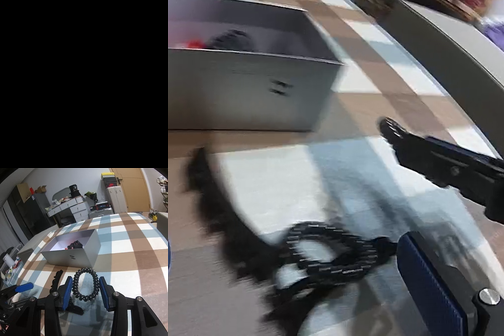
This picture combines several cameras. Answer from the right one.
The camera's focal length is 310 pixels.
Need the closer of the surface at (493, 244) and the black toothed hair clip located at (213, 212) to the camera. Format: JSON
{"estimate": "black toothed hair clip located at (213, 212)"}

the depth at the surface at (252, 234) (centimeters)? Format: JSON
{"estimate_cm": 15.1}

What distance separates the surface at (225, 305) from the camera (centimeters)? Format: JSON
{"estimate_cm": 13.0}

